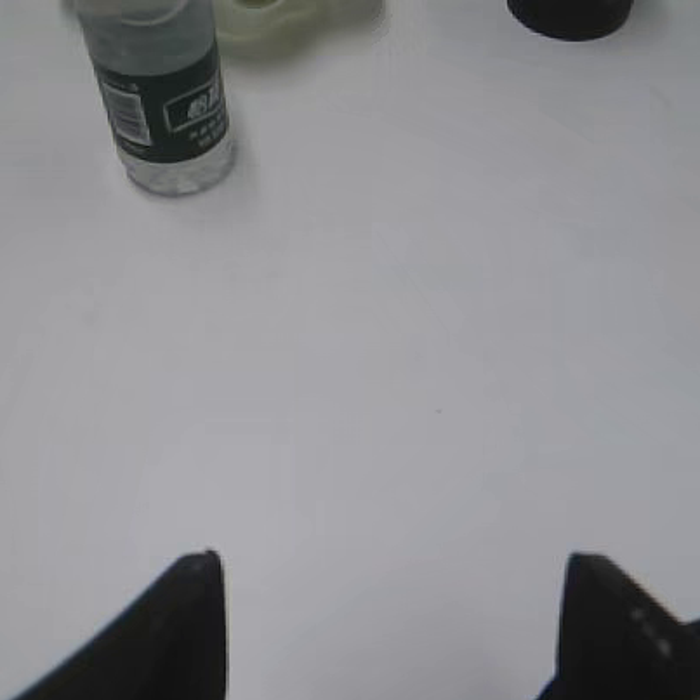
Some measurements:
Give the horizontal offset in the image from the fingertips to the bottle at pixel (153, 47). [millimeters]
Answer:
left: 97 mm
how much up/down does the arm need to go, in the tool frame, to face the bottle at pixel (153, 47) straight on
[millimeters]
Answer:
up: 77 mm
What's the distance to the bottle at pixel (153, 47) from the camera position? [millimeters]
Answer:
366 mm
